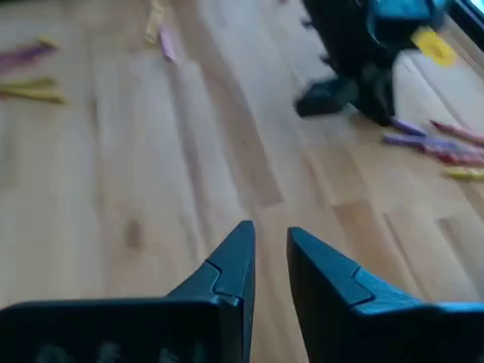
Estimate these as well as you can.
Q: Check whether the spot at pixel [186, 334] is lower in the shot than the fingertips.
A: yes
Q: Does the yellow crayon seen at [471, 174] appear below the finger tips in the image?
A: no
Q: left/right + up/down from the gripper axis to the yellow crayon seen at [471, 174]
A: right by 8.8 in, down by 2.2 in
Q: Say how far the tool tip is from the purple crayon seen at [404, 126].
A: about 12.5 in
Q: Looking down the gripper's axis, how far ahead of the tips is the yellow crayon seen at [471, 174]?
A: about 8.8 in
